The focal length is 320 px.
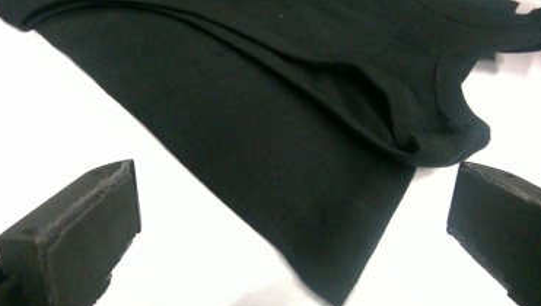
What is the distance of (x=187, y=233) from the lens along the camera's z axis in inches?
5.20

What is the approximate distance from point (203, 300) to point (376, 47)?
0.202 metres

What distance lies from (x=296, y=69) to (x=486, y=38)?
162 millimetres

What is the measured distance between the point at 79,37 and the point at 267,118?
115 millimetres

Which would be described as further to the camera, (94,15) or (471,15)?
(471,15)

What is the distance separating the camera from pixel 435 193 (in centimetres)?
17.4

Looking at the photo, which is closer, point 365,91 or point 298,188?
point 298,188

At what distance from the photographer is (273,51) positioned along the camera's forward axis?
20.0cm

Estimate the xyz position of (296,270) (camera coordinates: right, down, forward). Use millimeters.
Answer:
(11, 50, 134)

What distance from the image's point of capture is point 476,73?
0.247m

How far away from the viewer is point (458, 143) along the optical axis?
15.8cm

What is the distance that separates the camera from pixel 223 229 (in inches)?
5.38

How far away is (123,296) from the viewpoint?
0.115 meters

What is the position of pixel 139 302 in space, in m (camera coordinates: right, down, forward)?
(-0.048, 0.055, 0.115)

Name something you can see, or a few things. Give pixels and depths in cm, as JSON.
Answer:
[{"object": "shirt", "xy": [263, 107], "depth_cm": 17.6}]

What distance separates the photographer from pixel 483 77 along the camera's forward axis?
0.808 ft

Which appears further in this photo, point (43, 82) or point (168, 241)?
point (43, 82)

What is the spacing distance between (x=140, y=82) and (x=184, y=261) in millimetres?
97
